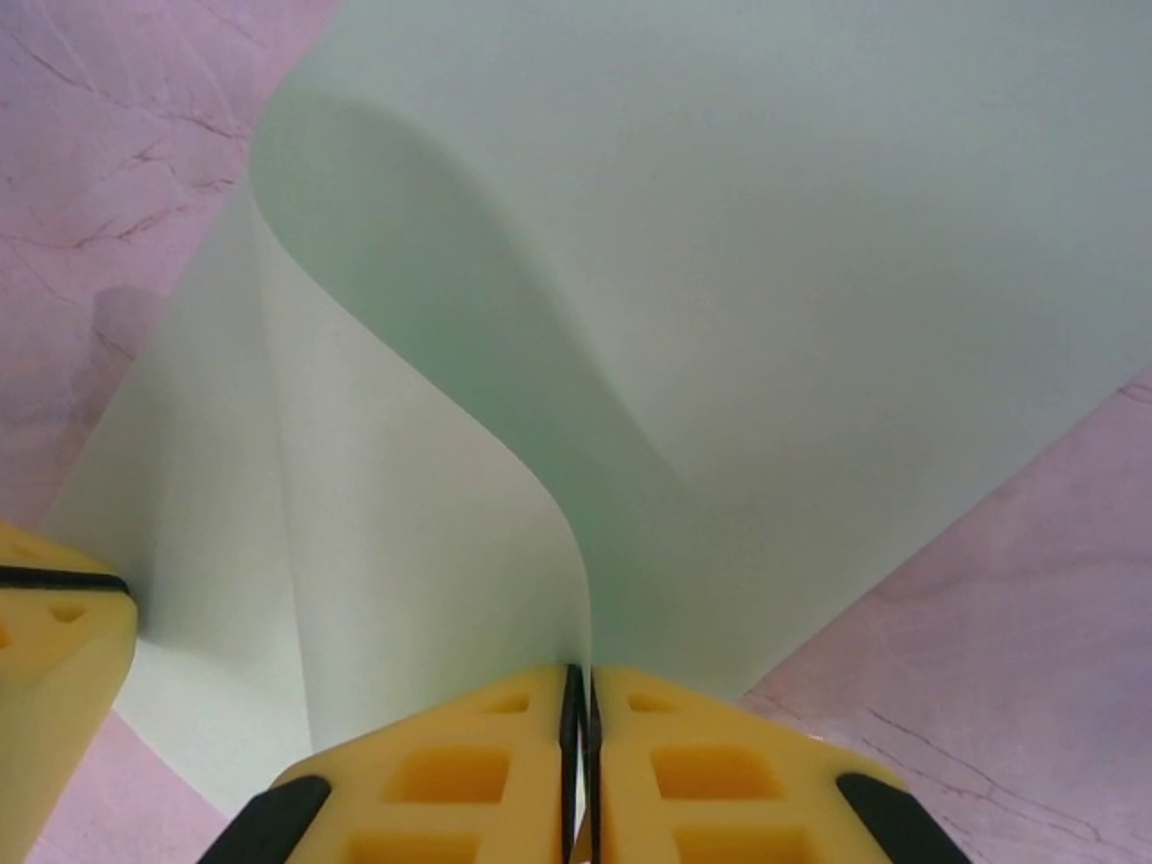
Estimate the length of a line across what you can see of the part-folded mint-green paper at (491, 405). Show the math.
Physical span ≈ 13.6 cm
Endpoints: (112, 405), (1091, 405)
Apparent span = 1091 - 112 = 979 px
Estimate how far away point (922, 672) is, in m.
0.089
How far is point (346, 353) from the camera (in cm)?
9.7
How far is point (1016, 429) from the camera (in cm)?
8.0
